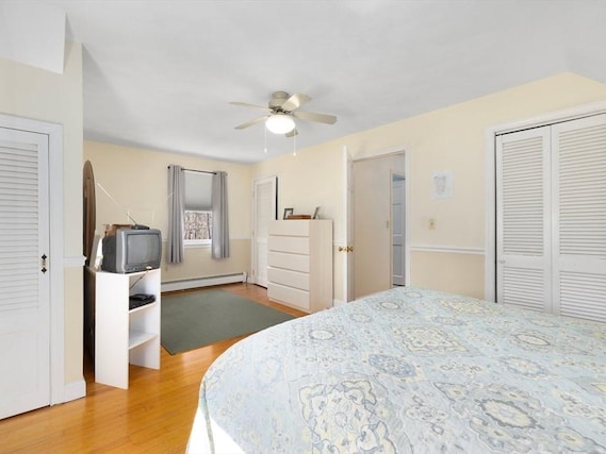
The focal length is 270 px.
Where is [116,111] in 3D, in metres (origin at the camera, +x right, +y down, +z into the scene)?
(-2.00, -1.25, 2.93)

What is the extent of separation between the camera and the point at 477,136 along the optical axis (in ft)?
8.58

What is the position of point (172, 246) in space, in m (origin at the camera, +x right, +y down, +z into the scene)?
(-2.24, 0.33, 4.65)

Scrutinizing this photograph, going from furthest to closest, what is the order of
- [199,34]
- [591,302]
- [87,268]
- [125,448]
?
[87,268] > [591,302] > [199,34] > [125,448]

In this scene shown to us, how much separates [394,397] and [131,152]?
4.96 m

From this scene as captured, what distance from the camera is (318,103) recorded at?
276 centimetres

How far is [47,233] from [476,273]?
11.3 feet

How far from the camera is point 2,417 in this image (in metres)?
1.65

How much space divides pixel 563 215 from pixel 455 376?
2.14 meters

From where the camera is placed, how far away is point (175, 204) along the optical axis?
470 centimetres

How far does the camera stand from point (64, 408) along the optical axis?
177cm

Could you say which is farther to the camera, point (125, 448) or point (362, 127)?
point (362, 127)

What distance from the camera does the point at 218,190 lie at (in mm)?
5174

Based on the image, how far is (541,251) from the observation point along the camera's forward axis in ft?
7.49

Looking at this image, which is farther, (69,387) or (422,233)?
(422,233)

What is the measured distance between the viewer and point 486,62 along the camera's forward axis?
2.05 metres

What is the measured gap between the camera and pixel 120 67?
2112mm

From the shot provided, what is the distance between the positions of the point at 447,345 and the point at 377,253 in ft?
10.2

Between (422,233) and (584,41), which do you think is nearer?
(584,41)

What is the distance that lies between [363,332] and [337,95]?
220cm

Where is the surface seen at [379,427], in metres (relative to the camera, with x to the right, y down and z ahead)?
(0.18, 0.47, 0.64)

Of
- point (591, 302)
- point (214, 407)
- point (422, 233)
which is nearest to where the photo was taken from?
point (214, 407)

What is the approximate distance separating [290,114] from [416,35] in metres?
1.15
